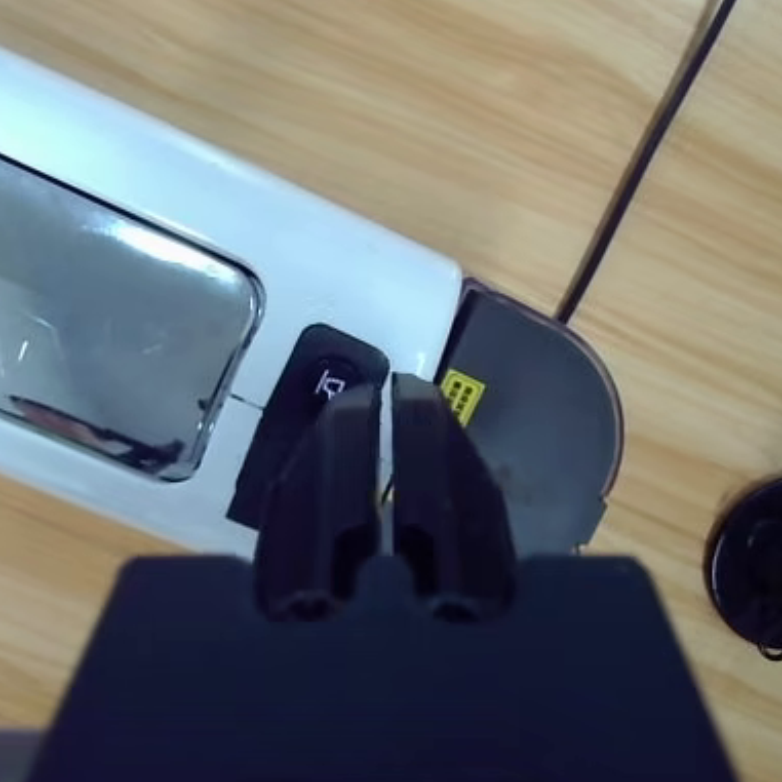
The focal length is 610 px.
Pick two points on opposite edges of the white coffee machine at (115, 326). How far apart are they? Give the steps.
Actual span ≈ 8.9 cm
Opposite edges: (43, 489), (198, 142)
Span in pixels = √((198 - 43)² + (489 - 142)²) = 380 px
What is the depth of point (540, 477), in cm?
18.8
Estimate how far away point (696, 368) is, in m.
0.36
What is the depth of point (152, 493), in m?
0.14
